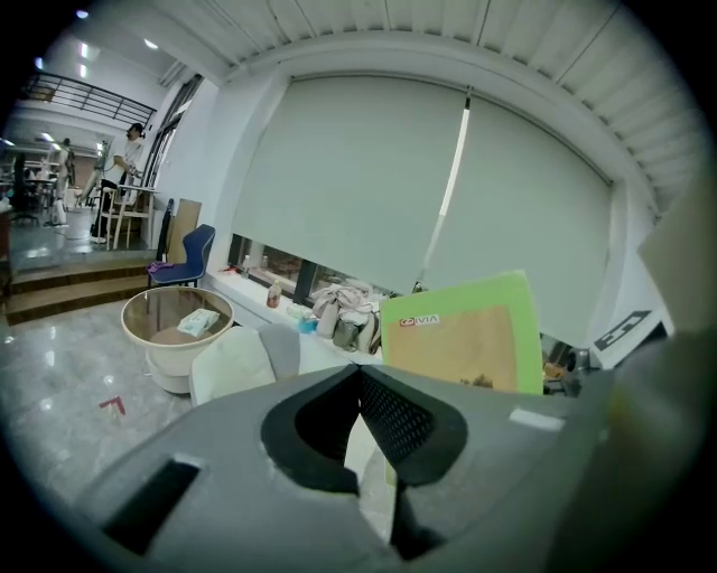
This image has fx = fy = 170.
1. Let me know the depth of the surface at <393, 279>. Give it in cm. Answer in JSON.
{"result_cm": 110.8}
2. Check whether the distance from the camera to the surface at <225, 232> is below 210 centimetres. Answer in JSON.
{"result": true}
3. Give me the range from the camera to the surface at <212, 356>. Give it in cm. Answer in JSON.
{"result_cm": 50.9}
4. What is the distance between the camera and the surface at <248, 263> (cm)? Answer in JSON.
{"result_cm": 144.2}
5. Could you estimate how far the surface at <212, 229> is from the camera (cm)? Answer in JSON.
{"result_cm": 111.5}
